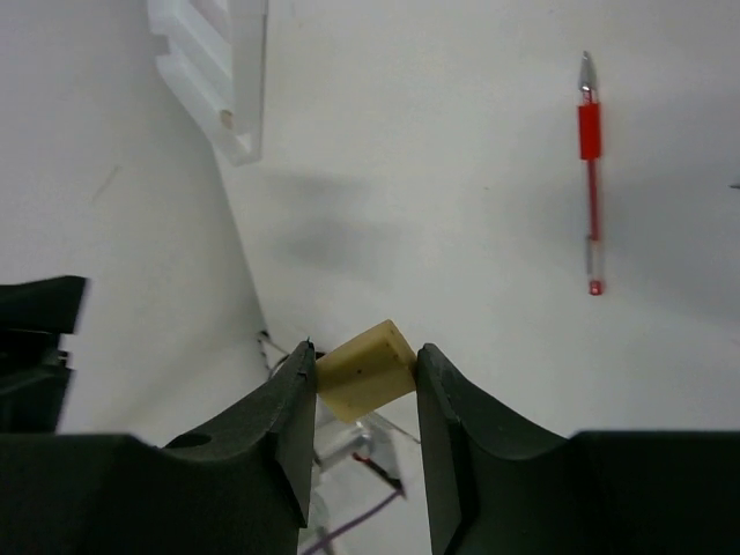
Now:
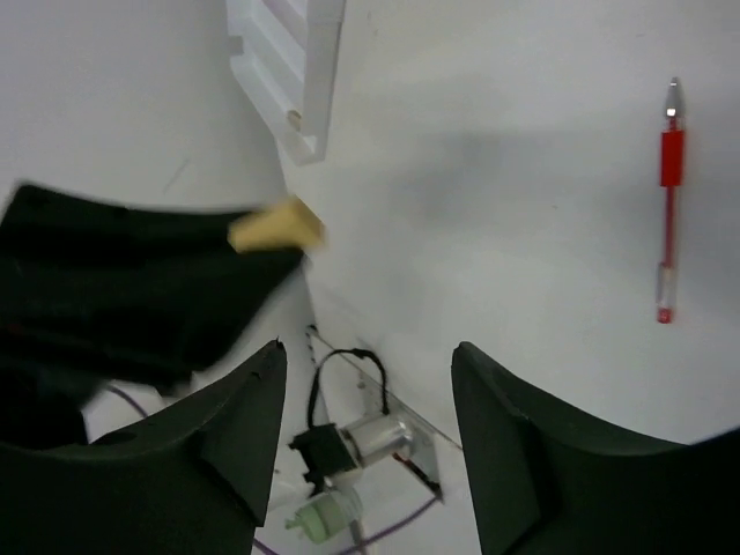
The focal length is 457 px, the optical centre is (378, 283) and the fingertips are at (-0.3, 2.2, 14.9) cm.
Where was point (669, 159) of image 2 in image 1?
[587, 133]
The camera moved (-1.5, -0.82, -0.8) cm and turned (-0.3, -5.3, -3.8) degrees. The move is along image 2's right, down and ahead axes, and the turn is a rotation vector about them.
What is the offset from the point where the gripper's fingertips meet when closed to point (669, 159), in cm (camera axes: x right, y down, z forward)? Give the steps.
Same point in image 1: (587, 133)
Lens distortion: small
Without the rotation = (587, 133) rotated by (0.3, 5.3, 3.8) degrees = (651, 139)
Disparity in y = 139 - 159 = -20 px
Pixels from centre = 139 - 283 = -144 px
Depth = (focal length × move down - pixels from centre × move ahead) / disparity = (457 × (-0.82) - (-144) × (-0.8)) / (-20) = (-374.74 - 115.2) / (-20) = -489.94 / (-20) = 24.5 cm
Right of the camera ≈ 15.8 cm
Down from the camera ≈ -6.7 cm
Offset = (right, down, depth) - fingertips = (15.8, -6.7, 24.5) - (-0.3, 2.2, 14.9) = (16.1, -8.9, 9.6) cm
If I closed now, would that point be between the fingertips? no
